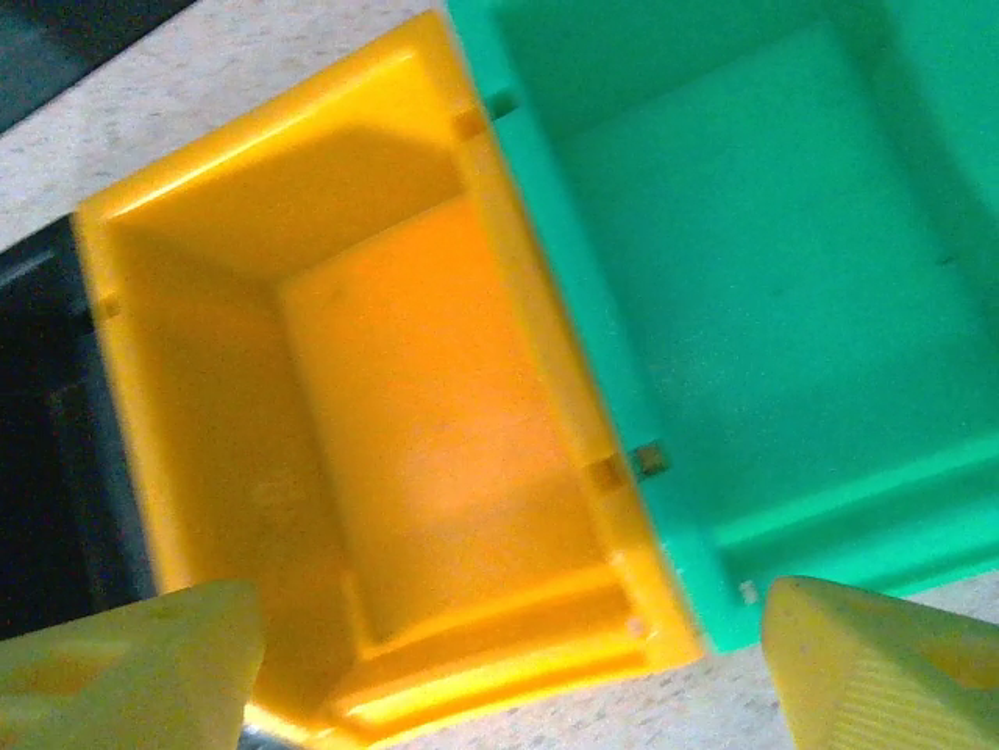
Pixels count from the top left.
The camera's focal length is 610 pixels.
> After exchanging the two side halves of this picture, would the left half contain the part of the green bin located at (750, 266)?
yes
> If this photo were flipped top to bottom, which half would the part of the green bin located at (750, 266) appear in, right or left?
right
